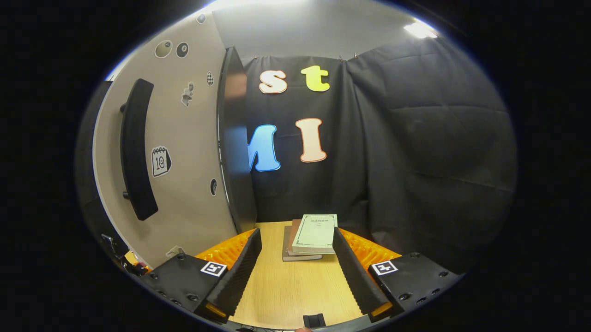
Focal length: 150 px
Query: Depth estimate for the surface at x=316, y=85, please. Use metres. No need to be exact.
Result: 0.83 metres
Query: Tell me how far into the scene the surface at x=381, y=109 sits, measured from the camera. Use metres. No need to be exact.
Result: 0.65 metres
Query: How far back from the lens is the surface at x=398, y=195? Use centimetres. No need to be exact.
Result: 62 centimetres
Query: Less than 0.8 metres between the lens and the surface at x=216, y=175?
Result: yes
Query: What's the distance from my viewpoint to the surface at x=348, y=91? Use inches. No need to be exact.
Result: 32 inches
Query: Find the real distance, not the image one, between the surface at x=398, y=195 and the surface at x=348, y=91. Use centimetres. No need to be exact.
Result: 78 centimetres
